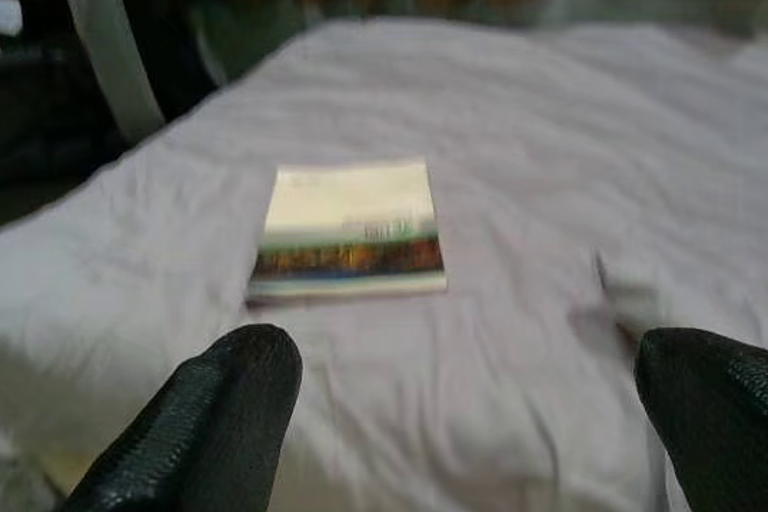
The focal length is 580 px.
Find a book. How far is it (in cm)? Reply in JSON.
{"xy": [349, 229], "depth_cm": 65.5}
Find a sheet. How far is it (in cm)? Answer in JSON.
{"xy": [472, 446], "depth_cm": 45.6}
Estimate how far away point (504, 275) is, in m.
0.572
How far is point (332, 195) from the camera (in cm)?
71.7
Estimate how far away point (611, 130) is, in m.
0.815
